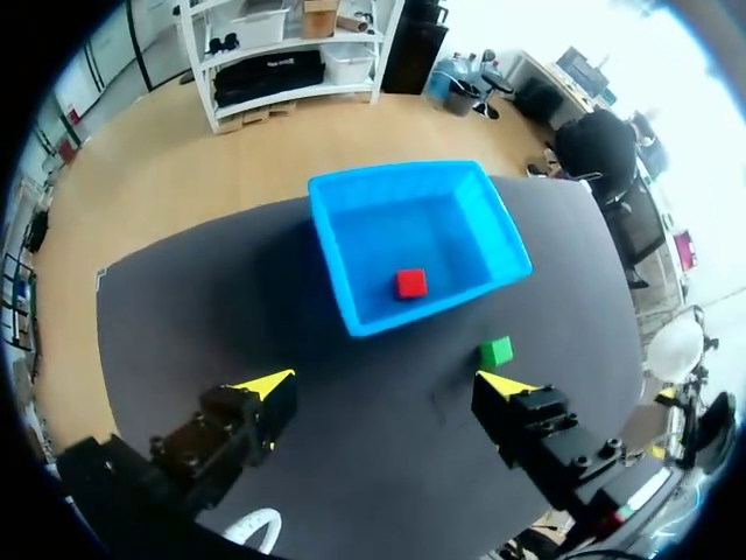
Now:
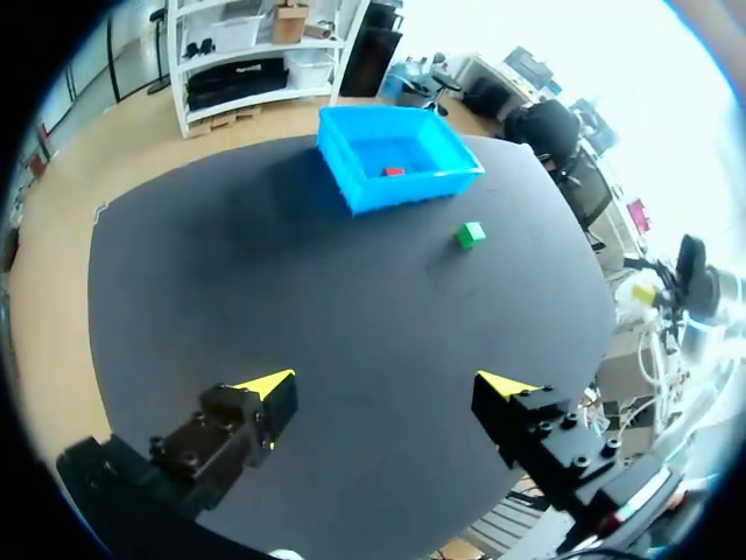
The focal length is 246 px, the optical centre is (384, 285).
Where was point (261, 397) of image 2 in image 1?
on the gripper
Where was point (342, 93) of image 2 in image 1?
[384, 90]
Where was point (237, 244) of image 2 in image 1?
[226, 363]
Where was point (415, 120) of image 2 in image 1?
[451, 177]
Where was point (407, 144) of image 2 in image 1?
[440, 205]
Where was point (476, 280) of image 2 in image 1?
hidden
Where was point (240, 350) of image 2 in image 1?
hidden
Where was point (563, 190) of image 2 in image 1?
[613, 224]
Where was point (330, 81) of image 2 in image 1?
[371, 76]
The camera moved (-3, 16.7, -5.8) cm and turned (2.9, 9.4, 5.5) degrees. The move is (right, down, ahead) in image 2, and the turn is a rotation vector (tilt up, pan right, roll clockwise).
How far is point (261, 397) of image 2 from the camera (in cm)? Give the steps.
Same point in image 1: it moves with the camera, so can't triangulate
Depth ~ 7.5 cm
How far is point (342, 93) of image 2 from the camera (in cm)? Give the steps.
Same point in image 1: (384, 90)
Lens distortion: too large to triangulate
Depth ~ 148.2 cm
